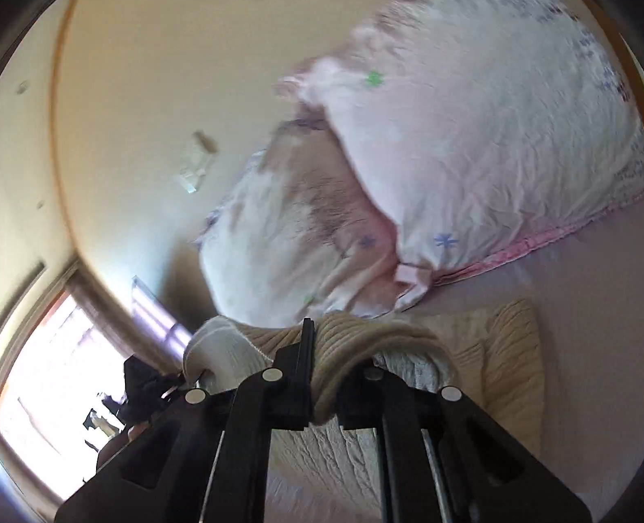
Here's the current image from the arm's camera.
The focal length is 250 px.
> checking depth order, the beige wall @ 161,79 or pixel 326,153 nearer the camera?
Pixel 326,153
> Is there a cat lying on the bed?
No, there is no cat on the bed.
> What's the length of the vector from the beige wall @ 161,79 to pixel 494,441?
About 0.788 m
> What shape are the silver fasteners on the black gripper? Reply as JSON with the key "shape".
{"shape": "round"}
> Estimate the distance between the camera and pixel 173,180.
About 0.630 m
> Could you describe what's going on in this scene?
A black gripper is holding a bunched-up, cream-colored knitted fabric over a bed with a pale sheet. Two light pillows with floral patterns rest against each other near a beige wall. Bright light comes in through a window on the left.
